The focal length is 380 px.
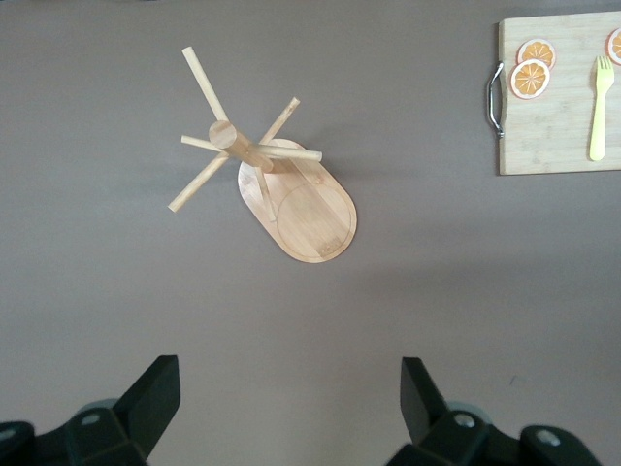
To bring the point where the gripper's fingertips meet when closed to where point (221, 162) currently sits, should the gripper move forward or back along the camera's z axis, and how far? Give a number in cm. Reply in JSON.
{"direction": "forward", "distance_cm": 21.1}

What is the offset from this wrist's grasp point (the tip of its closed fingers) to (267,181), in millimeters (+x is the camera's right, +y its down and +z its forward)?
(-63, -152, 436)

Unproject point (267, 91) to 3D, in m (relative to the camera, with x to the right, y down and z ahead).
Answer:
(-0.074, -0.232, 0.599)

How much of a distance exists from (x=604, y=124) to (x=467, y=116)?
0.212m

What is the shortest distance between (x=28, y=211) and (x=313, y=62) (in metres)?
0.526

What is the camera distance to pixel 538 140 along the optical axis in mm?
590

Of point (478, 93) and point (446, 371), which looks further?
point (446, 371)

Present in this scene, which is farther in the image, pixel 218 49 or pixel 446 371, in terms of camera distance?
pixel 446 371

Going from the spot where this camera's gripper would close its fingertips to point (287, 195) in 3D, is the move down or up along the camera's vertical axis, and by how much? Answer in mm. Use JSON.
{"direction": "up", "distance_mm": 129}

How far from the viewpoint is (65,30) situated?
1.935 ft

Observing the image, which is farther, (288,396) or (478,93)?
(288,396)

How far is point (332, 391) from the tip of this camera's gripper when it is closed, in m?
0.524

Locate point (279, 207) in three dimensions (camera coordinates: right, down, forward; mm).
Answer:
(-54, -48, 605)

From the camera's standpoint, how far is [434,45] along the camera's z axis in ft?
1.945

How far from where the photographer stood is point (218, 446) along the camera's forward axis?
65.4 cm

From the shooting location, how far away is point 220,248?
2.039 feet

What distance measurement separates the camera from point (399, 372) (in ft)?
2.106

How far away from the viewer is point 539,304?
2.071 ft

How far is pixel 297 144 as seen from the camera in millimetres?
604

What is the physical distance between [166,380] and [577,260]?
69.6cm

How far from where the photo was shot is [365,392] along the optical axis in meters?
0.645

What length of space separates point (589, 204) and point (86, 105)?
2.745 ft

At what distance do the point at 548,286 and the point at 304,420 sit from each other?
47.5cm

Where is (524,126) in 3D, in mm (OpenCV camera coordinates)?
(332, -174, 588)

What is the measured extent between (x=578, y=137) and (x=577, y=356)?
368mm
